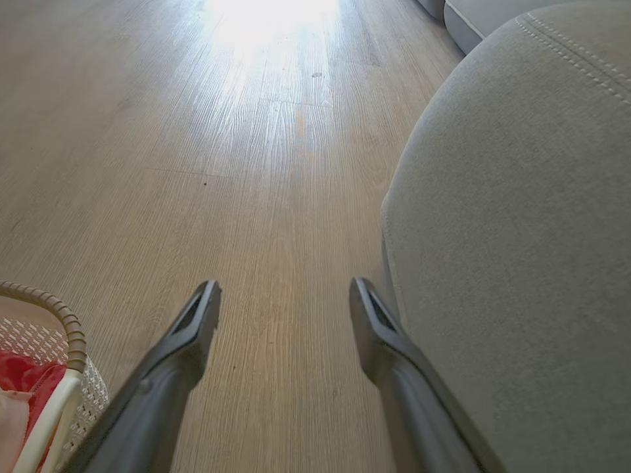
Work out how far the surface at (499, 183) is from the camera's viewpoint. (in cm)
That's 22.2 centimeters.
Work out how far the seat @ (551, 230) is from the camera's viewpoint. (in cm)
That's 18.4 centimeters.
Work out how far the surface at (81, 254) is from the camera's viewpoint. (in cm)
That's 42.2 centimeters.
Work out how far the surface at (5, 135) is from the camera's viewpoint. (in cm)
That's 55.5 centimeters.
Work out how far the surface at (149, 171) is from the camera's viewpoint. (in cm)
That's 55.1 centimeters.
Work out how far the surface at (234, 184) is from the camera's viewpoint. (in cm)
That's 56.4 centimeters.
